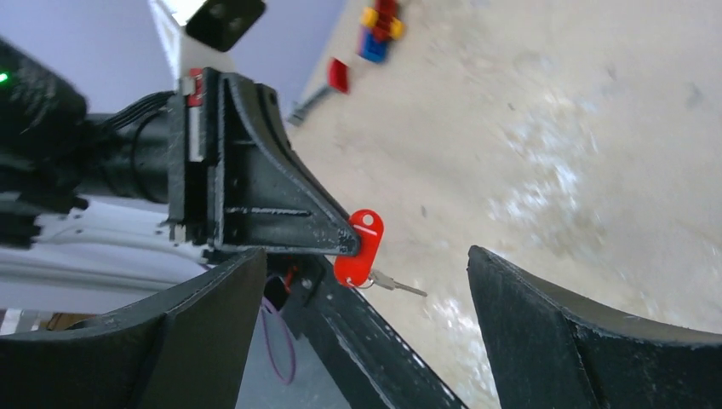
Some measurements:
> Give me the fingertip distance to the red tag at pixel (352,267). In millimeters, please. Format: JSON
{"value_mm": 73}
